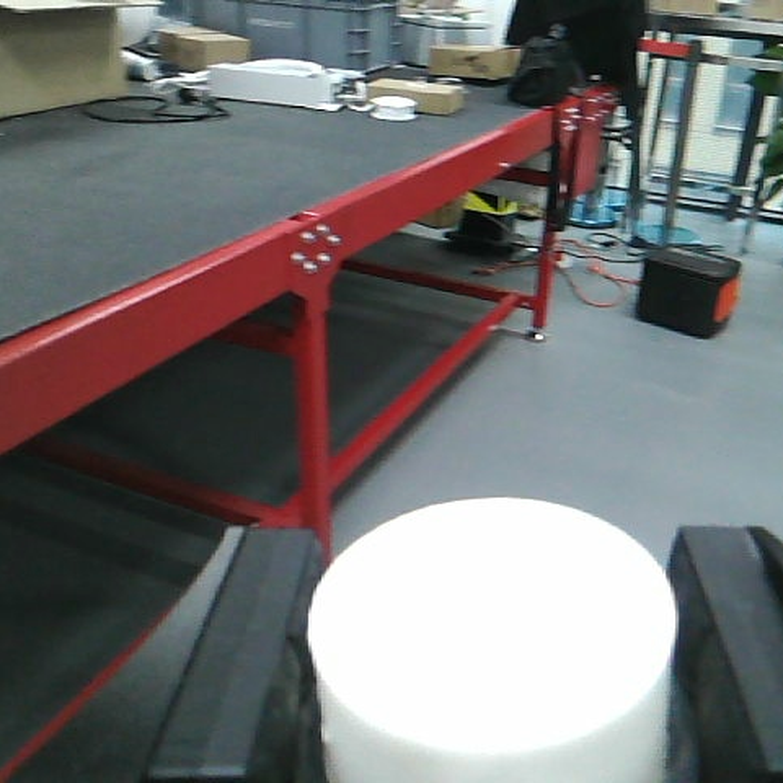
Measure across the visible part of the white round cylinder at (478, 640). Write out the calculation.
True span ≈ 4.4 cm
Opposite edges: (310, 640), (672, 640)
Span in pixels = 672 − 310 = 362 px
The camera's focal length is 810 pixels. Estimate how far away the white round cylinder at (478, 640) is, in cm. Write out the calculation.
Distance from the camera = focal length × true span / span in pixels = 810 × 4.4 / 362 = 9.8 cm
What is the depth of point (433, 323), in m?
2.758
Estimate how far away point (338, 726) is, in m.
0.093
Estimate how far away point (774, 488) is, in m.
2.012
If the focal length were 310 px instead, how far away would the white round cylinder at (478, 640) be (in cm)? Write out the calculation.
Distance from the camera = focal length × true span / span in pixels = 310 × 4.4 / 362 = 3.8 cm
